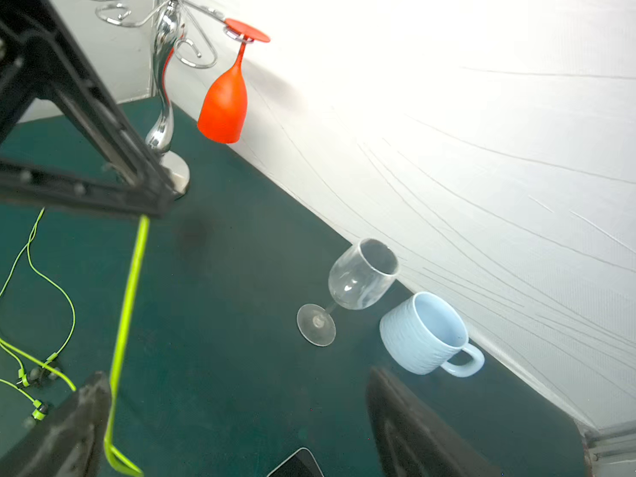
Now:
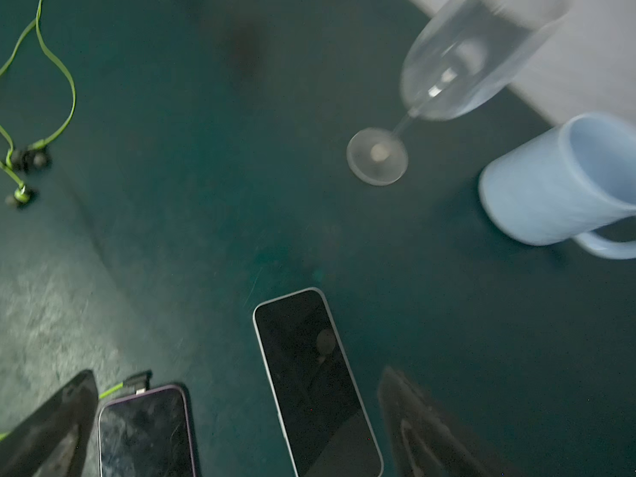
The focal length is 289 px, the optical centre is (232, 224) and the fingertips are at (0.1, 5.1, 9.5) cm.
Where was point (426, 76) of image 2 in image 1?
[339, 284]
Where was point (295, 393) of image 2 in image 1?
out of view
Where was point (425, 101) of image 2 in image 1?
[341, 296]
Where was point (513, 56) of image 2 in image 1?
[378, 284]
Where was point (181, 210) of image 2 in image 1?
[187, 398]
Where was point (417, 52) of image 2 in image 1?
[333, 274]
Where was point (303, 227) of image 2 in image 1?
[282, 393]
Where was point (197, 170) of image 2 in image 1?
[193, 359]
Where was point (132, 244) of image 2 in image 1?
[150, 442]
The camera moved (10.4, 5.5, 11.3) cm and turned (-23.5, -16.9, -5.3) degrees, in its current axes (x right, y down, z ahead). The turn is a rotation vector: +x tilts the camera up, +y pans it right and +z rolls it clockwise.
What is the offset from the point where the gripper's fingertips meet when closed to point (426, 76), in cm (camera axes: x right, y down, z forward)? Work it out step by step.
Same point in image 1: (339, 284)
Lens distortion: small, but non-square pixels can throw off triangulation
Estimated depth: about 23.2 cm
Right of the camera: about 15.6 cm
Down from the camera: about -11.1 cm
From the fingertips = (right, down, depth) - fingertips = (15.6, -11.1, 23.2) - (0.1, 5.1, 9.5) = (15.5, -16.2, 13.7) cm
Would closing now pinch that exact spot? no
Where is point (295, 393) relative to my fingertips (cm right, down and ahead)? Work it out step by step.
Same point in image 1: out of view, so can't triangulate
Estimated depth: about 25.5 cm
Right of the camera: about 5.6 cm
Down from the camera: about 13.9 cm
From the fingertips = (right, down, depth) - fingertips = (5.6, 13.9, 25.5) - (0.1, 5.1, 9.5) = (5.5, 8.8, 16.0) cm
Would closing now pinch that exact spot? no
